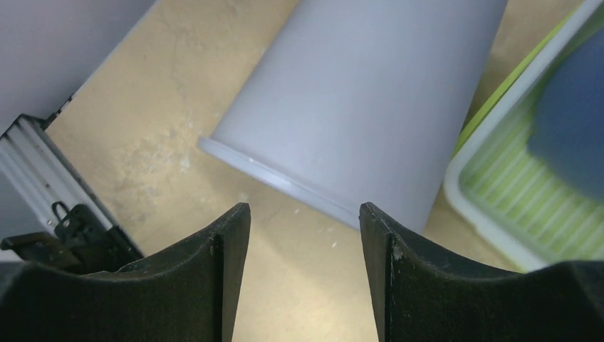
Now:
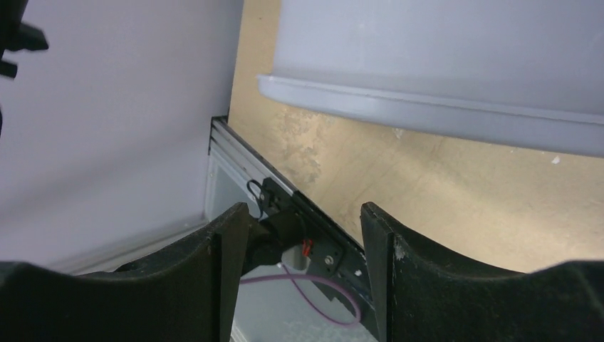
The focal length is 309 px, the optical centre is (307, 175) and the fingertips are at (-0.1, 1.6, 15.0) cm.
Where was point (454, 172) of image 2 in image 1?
[274, 239]
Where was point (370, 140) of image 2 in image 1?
[215, 199]
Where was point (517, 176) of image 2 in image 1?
[312, 250]
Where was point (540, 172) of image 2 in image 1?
[324, 250]
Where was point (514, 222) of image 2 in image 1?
[303, 282]
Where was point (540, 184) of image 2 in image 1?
[323, 258]
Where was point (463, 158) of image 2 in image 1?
[282, 231]
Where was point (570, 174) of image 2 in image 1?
[338, 255]
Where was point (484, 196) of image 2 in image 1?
[289, 261]
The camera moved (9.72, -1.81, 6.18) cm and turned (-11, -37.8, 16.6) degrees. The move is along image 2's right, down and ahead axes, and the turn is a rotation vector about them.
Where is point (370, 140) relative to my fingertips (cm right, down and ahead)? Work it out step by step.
In image 1: (215, 199)
Lens distortion: small
Without the rotation = (215, 199) rotated by (11, 37.8, -16.6) degrees = (427, 133)
Shift in x = 427 − 370 = 57 px
Pixels from centre = 427 − 307 = 120 px
Depth = (focal length × move right − pixels from centre × move ahead) ÷ shift = (309 × 9.72 − 120 × 6.18) ÷ 57 = (3003.48 − 741.6) ÷ 57 = 2261.88 ÷ 57 = 39.7 cm
Right of the camera = (x − centre x) × depth ÷ focal length = (370 − 307) × 39.7 ÷ 309 = 8.1 cm
Down from the camera = (y − centre y) × depth ÷ focal length = (140 − 175) × 39.7 ÷ 309 = -4.5 cm
From the fingertips = (right, down, depth) − fingertips = (8.1, -4.5, 39.7) − (-0.1, 1.6, 15.0) = (8.2, -6.1, 24.7) cm
Would the fingertips close on that exact spot? no
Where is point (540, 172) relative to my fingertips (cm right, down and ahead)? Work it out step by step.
In image 1: (324, 250)
Lens distortion: too large to triangulate
Depth by eye ≈ 27.2 cm
Right of the camera ≈ 20.9 cm
Down from the camera ≈ -0.2 cm
From the fingertips = (right, down, depth) − fingertips = (20.9, -0.2, 27.2) − (-0.1, 1.6, 15.0) = (21.0, -1.8, 12.2) cm
Would the fingertips close on that exact spot? no
